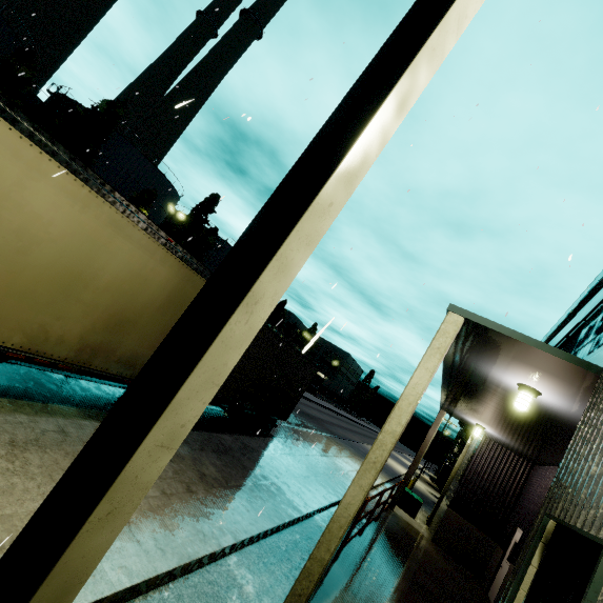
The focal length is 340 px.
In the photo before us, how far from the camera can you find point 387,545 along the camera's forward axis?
401 inches

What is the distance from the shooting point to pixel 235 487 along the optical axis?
7.75 m

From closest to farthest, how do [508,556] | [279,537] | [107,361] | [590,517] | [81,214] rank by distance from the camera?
1. [590,517]
2. [81,214]
3. [107,361]
4. [279,537]
5. [508,556]

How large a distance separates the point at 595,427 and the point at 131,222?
22.0 feet

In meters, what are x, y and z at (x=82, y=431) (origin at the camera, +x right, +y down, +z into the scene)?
(-3.84, 2.28, 5.97)

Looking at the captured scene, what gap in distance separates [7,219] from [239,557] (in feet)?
20.6

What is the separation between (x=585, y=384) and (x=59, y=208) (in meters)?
7.73

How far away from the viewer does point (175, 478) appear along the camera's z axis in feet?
21.3

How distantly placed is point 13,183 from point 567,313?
11.1 m

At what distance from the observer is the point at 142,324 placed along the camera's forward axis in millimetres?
6495

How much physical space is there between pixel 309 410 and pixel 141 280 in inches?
1373

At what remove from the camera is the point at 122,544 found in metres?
4.29

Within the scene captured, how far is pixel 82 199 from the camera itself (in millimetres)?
4709

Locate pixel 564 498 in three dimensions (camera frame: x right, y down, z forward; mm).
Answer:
(2716, 2027, 3548)

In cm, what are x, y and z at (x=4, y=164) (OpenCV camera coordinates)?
(-349, -161, 390)

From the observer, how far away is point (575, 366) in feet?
14.9

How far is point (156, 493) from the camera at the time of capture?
570cm

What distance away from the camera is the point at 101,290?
18.2 feet

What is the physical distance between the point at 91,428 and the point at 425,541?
44.2ft

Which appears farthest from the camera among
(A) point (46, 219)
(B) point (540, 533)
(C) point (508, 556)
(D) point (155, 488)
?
(C) point (508, 556)

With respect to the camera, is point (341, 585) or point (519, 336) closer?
point (519, 336)

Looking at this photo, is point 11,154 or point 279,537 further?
point 279,537

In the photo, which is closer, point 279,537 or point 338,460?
point 279,537
